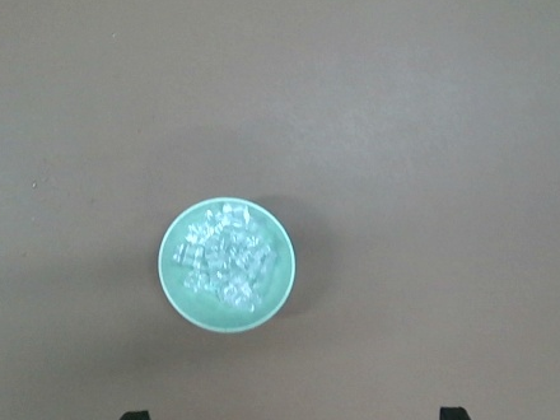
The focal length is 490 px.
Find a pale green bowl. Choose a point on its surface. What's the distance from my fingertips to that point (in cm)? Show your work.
Where the fingertips would meet: pixel (296, 418), depth ≈ 16.4 cm
Pale green bowl: pixel (203, 309), depth ≈ 50.7 cm
Forward = object depth - fingertip depth = 50.7 - 16.4 = 34.3 cm
Right of the fingertips ≈ -11.9 cm
Down from the fingertips ≈ 1.4 cm
Straight-line distance = √(forward² + right² + down²) = √(34.3² + (-11.9)² + 1.4²) = 36.3 cm
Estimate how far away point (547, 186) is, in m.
0.550
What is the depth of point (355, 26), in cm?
51.5
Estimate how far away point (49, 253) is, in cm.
52.5
